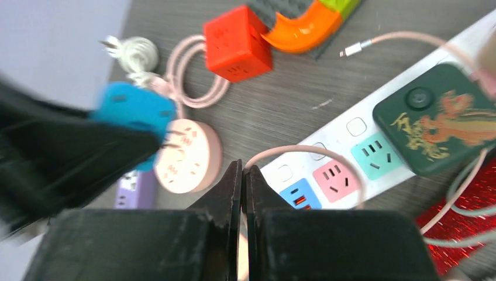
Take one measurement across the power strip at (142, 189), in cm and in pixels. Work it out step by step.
True size ~ 6.0 cm
Endpoints: (117, 189), (156, 189)
Size in the image = 156 - 117 = 39 px
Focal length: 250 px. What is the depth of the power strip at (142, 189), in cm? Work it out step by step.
Depth = focal length * true size / size in the image = 250 * 6.0 / 39 = 38.5 cm
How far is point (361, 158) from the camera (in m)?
0.228
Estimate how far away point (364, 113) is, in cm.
23.1
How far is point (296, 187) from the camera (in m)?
0.255
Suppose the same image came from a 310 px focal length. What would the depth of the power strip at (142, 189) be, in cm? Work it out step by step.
Depth = focal length * true size / size in the image = 310 * 6.0 / 39 = 47.7 cm
